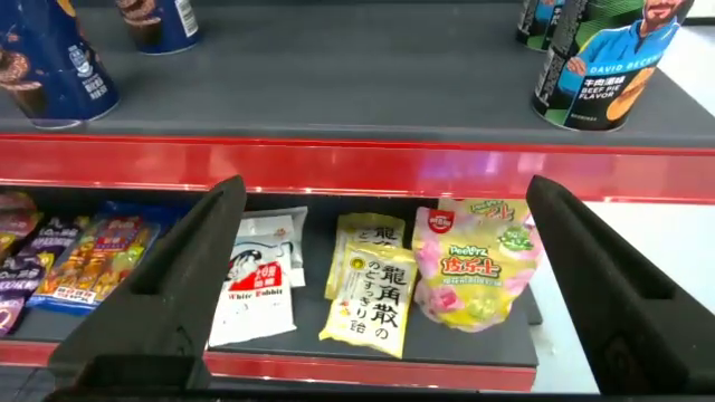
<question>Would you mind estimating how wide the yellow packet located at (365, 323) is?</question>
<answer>11.9 centimetres</answer>
